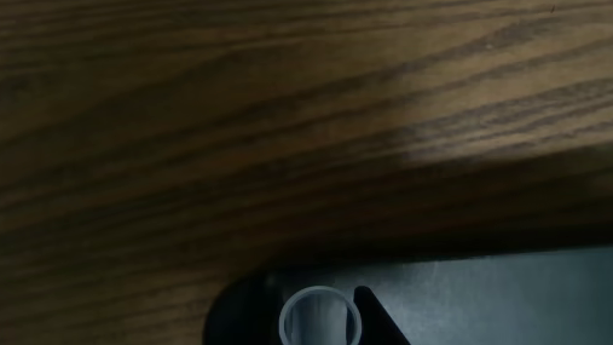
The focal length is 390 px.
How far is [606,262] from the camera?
0.439 ft

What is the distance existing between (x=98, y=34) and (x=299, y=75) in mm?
75

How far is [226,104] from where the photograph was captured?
143 mm

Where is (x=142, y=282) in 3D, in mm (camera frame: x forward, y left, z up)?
(151, 62, -42)

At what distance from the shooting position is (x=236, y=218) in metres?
0.147

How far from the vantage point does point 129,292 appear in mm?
151

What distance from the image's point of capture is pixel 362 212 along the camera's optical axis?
14.3 centimetres

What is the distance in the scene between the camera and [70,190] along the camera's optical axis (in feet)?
0.491

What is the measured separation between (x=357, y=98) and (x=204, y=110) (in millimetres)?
56

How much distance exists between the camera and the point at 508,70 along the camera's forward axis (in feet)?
0.449

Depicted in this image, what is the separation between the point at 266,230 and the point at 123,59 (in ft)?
0.268

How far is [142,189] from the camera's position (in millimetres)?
148

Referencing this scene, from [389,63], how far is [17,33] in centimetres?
13.7

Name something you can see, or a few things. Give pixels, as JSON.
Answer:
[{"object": "clear test tube", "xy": [321, 328]}]

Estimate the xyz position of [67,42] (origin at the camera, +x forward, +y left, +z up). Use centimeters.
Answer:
(14.5, 8.8, 4.8)
